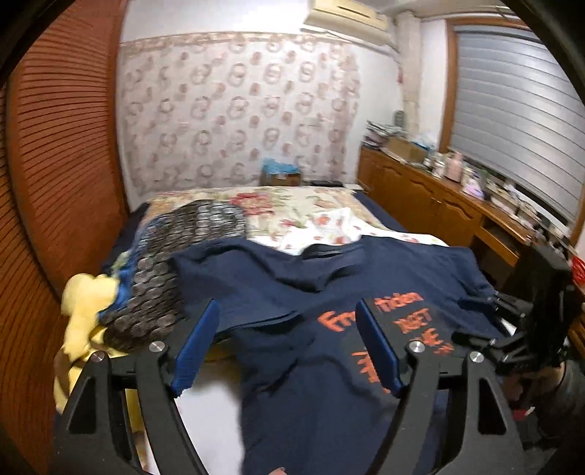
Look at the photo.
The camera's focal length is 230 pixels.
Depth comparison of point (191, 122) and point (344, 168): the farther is point (344, 168).
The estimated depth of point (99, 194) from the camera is 0.73 m.
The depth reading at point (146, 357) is 0.06 m.
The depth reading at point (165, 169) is 1.79 m.
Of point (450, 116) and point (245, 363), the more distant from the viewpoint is point (450, 116).
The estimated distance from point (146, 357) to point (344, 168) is 2.45 m.
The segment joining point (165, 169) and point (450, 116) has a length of 2.66 m.
